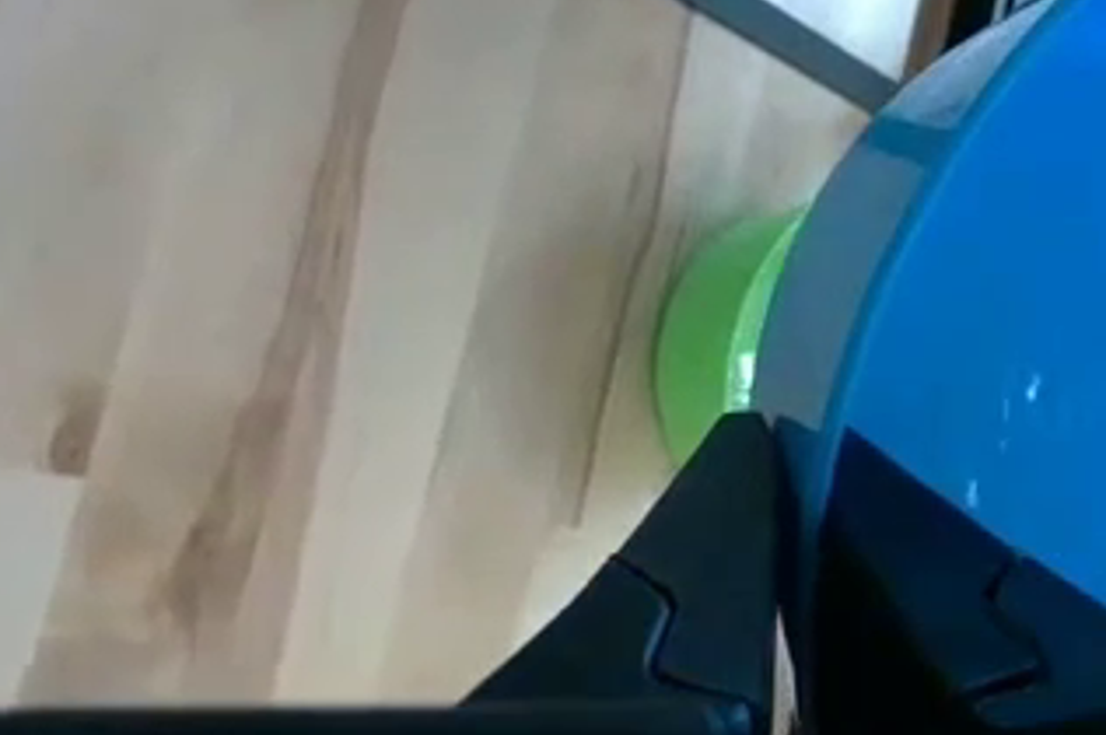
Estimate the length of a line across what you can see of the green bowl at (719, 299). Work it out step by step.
True span ≈ 7.9 cm
Edge pixels: (675, 459), (745, 221)
Span in the image = √((745 - 675)² + (459 - 221)²) = 248 px
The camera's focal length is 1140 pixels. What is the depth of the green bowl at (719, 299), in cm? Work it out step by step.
Depth = focal length × true span / span in the image = 1140 × 7.9 / 248 = 36.3 cm
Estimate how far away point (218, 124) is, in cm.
26.6
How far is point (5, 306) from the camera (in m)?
0.238
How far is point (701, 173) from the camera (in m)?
0.375
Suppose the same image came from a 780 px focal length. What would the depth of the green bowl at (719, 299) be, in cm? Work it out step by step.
Depth = focal length × true span / span in the image = 780 × 7.9 / 248 = 24.8 cm
